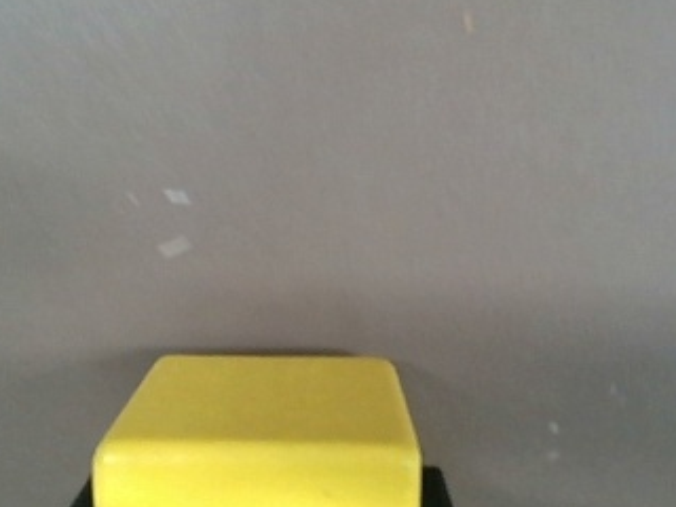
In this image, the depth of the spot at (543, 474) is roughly 18 centimeters.
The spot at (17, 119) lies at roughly 17 centimeters from the camera.
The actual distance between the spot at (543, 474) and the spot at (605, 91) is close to 8 centimeters.
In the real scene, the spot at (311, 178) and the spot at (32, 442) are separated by 8 centimeters, point to point.
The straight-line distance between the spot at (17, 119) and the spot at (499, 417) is 12 centimeters.
